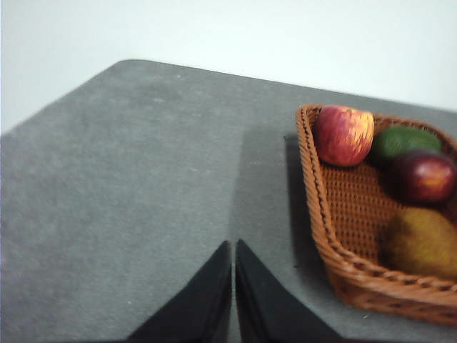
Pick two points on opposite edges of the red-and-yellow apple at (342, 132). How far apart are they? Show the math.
Actual size ~ 6.9 cm
Edge pixels: (335, 165), (348, 107)
Size in pixels = sqrt((348 - 335)**2 + (165 - 107)**2) = 59 px
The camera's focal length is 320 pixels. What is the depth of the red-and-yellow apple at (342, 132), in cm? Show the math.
Depth = focal length * actual size / size in pixels = 320 * 6.9 / 59 = 37.4 cm
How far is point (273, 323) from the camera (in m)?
0.071
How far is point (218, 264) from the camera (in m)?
0.101
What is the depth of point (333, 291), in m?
0.258
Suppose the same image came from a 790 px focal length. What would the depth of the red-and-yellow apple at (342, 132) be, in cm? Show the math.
Depth = focal length * actual size / size in pixels = 790 * 6.9 / 59 = 92.4 cm
